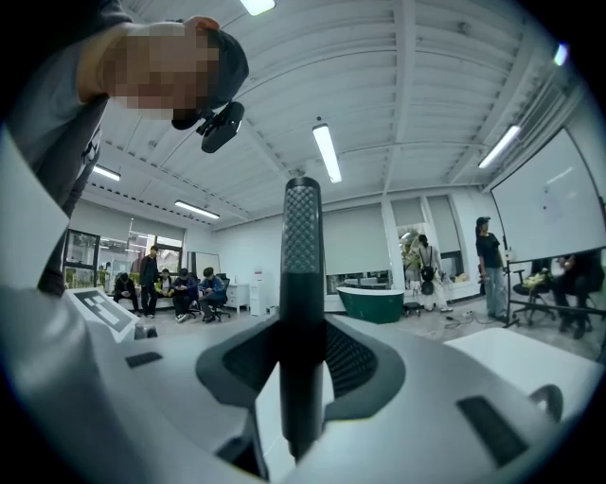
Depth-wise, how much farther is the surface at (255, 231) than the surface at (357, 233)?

Approximately 0.82 m.

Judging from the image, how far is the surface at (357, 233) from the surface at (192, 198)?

They're about 4.09 m apart.

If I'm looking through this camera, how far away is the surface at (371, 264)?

3.06 m from the camera.

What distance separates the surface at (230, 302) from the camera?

Approximately 3.45 m.

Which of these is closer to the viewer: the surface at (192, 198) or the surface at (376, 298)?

Should be the surface at (376, 298).

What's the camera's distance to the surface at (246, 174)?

Roughly 2.41 m from the viewpoint.

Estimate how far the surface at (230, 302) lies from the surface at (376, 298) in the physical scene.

That's roughly 3.52 m.

